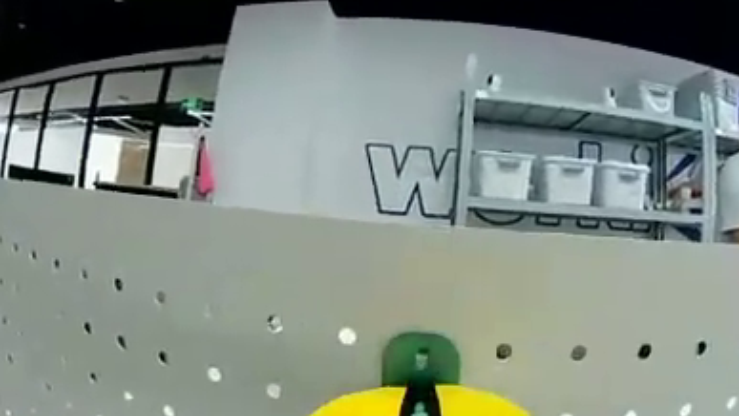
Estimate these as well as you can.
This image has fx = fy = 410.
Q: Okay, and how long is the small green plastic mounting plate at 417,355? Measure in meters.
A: about 0.024 meters
